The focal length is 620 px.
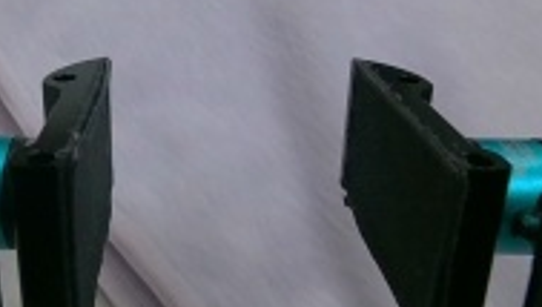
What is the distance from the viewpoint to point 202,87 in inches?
7.01

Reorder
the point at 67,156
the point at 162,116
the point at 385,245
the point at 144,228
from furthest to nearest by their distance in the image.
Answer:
the point at 162,116, the point at 144,228, the point at 385,245, the point at 67,156

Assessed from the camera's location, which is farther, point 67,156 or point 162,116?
point 162,116

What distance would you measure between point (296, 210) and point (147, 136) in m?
0.043

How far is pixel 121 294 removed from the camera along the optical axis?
0.134 metres

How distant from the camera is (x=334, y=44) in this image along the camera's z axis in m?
0.212

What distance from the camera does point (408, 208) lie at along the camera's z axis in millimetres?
89

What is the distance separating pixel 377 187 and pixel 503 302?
9.6 cm

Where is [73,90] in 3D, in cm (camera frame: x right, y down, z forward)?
(-2.9, -0.9, 8.8)

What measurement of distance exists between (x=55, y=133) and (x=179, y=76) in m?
0.103

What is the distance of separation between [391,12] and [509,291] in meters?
0.106

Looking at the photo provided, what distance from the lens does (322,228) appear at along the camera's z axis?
6.58 inches

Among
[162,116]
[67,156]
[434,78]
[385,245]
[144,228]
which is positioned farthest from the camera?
[434,78]

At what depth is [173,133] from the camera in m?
0.164

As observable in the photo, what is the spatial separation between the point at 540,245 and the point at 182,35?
5.23 inches

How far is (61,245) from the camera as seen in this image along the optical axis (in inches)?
2.85

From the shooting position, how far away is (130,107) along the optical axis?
0.536 feet

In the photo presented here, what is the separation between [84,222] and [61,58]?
0.319 feet

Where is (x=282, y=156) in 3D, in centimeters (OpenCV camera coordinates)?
(0.2, 0.0, 17.6)

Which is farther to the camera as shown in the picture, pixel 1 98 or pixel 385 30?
pixel 385 30

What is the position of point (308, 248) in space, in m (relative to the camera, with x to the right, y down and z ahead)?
(0.008, 0.023, 0.162)

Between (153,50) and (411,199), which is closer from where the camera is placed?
(411,199)

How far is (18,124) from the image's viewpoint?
5.72 inches
